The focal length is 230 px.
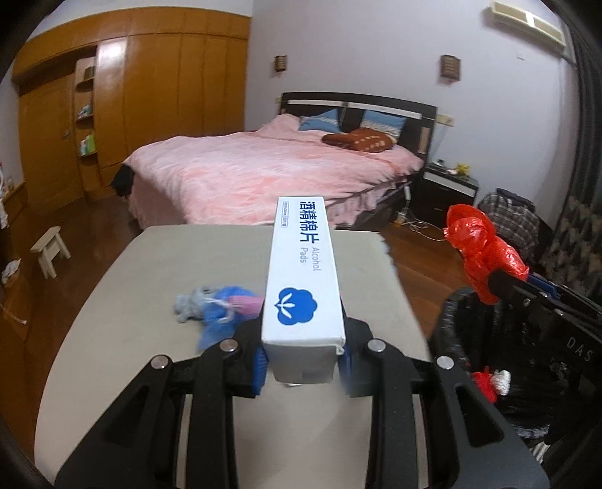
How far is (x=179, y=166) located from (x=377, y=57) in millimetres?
2268

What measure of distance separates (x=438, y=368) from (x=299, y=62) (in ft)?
10.710

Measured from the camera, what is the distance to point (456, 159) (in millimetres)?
1696

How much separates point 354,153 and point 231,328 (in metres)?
1.436

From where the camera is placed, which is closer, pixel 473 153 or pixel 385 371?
pixel 385 371

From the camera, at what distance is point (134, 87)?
172.1 centimetres

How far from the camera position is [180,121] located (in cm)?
250.2

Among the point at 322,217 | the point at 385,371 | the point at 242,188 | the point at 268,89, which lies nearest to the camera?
the point at 385,371

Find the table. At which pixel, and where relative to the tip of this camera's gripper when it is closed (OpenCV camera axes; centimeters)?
(151, 263), offset (-29.9, -0.1, 25.5)

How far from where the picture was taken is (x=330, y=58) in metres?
2.011

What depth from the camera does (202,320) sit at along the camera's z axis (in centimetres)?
29.3

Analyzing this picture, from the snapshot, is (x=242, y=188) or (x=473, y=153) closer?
(x=242, y=188)

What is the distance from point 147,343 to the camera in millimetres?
243

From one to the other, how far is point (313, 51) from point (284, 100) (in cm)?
80.4

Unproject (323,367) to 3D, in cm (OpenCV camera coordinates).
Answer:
(0.9, 5.3, 9.1)

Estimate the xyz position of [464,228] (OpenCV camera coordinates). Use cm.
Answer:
(11.6, -1.4, 13.7)

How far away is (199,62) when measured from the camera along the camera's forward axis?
2.200m

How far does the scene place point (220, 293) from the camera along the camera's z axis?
10.45 inches
